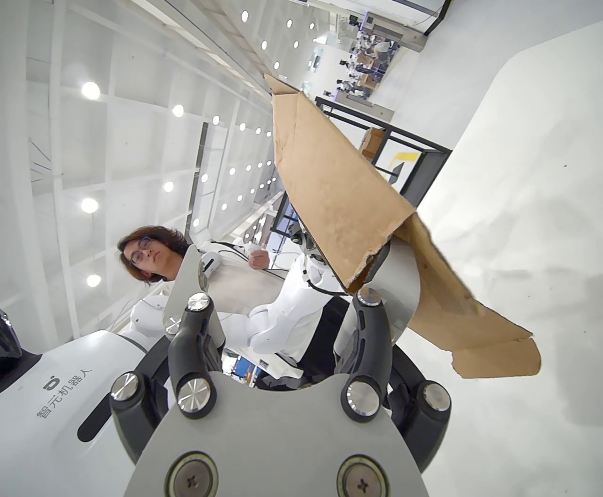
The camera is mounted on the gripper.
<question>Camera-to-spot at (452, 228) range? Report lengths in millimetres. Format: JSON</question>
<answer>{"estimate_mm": 370}</answer>
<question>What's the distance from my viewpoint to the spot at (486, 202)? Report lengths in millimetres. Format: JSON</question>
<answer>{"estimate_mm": 308}</answer>
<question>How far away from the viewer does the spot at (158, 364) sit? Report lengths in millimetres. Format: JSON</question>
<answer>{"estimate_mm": 79}</answer>
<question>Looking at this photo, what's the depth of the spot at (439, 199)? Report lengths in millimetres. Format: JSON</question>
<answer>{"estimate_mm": 435}</answer>
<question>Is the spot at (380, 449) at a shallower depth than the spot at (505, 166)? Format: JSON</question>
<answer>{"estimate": true}</answer>
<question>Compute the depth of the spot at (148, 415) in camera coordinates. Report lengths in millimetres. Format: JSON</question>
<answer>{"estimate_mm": 61}</answer>
